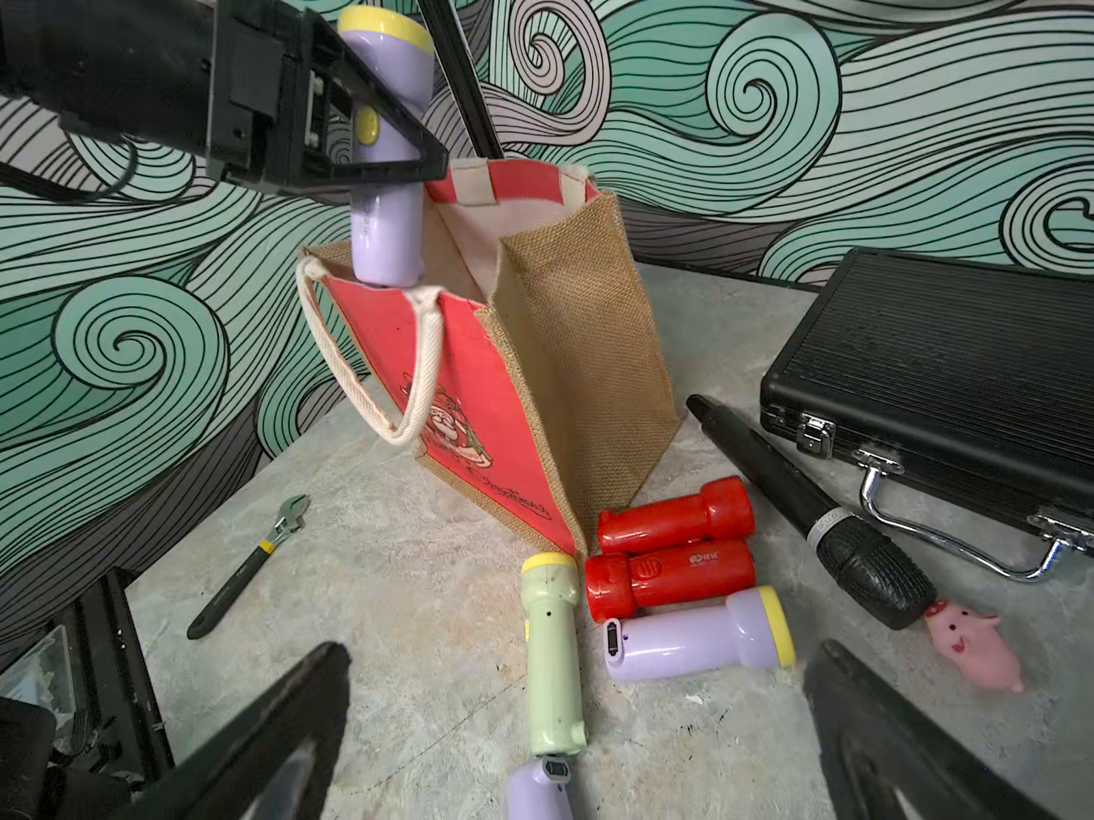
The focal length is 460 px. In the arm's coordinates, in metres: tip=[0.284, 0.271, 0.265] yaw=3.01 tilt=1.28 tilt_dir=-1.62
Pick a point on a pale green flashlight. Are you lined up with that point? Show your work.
Pale green flashlight: at (551, 652)
Going straight down, the gripper lands: below the picture
Offset right in the picture ≈ -0.075 m
Offset up in the picture ≈ 0.092 m
Picture right, in the arm's axes = (cos(yaw), sin(yaw)) = (cos(3.01), sin(3.01)) = (-0.991, 0.131)
Picture up, in the arm's axes = (-sin(yaw), cos(yaw)) = (-0.131, -0.991)
Move = offset right × picture right + offset up × picture up = -0.075 × (-0.991, 0.131) + 0.092 × (-0.131, -0.991) = (0.062, -0.101) m
New position = tip + move = (0.284, 0.271) + (0.062, -0.101) = (0.346, 0.170) m
Length of the move = √(0.062² + (-0.101)²) = 0.119 m
Lined up (within 0.02 m)? 0.119 ≥ 0.02, so no
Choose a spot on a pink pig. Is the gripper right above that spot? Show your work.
Pink pig: at (970, 639)
Going straight down, the gripper lands: below the picture
Offset right in the picture ≈ 0.181 m
Offset up in the picture ≈ 0.075 m
Picture right, in the arm's axes = (cos(yaw), sin(yaw)) = (cos(3.01), sin(3.01)) = (-0.991, 0.131)
Picture up, in the arm's axes = (-sin(yaw), cos(yaw)) = (-0.131, -0.991)
Move = offset right × picture right + offset up × picture up = 0.181 × (-0.991, 0.131) + 0.075 × (-0.131, -0.991) = (-0.189, -0.051) m
New position = tip + move = (0.284, 0.271) + (-0.189, -0.051) = (0.095, 0.220) m
Length of the move = √((-0.189)² + (-0.051)²) = 0.196 m
Lined up (within 0.02 m)? 0.196 ≥ 0.02, so no
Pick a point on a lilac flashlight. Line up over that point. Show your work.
Lilac flashlight: at (389, 234)
Going straight down, the gripper lands: below the picture
Offset right in the picture ≈ -0.105 m
Offset up in the picture ≈ 0.219 m
Picture right, in the arm's axes = (cos(yaw), sin(yaw)) = (cos(3.01), sin(3.01)) = (-0.991, 0.131)
Picture up, in the arm's axes = (-sin(yaw), cos(yaw)) = (-0.131, -0.991)
Move = offset right × picture right + offset up × picture up = -0.105 × (-0.991, 0.131) + 0.219 × (-0.131, -0.991) = (0.075, -0.231) m
New position = tip + move = (0.284, 0.271) + (0.075, -0.231) = (0.359, 0.040) m
Length of the move = √(0.075² + (-0.231)²) = 0.243 m
Lined up already (within 0.02 m)? 0.243 ≥ 0.02, so no
